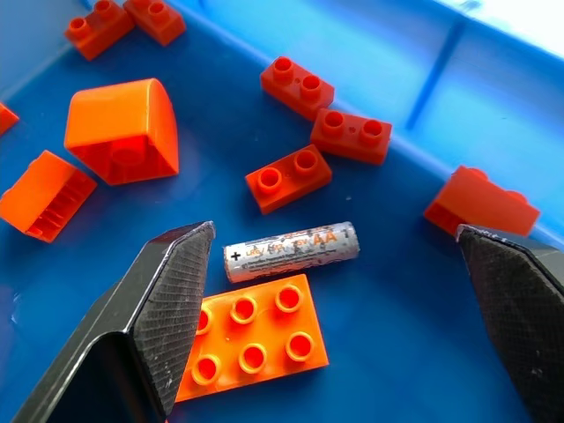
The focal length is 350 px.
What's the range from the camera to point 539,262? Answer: That's 6.7 cm.
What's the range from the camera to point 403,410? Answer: That's 11.5 cm.
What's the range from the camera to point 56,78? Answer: That's 17.6 cm.
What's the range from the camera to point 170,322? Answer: That's 6.8 cm.
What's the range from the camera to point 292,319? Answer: That's 11.8 cm.
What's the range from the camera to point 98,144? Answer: That's 12.5 cm.
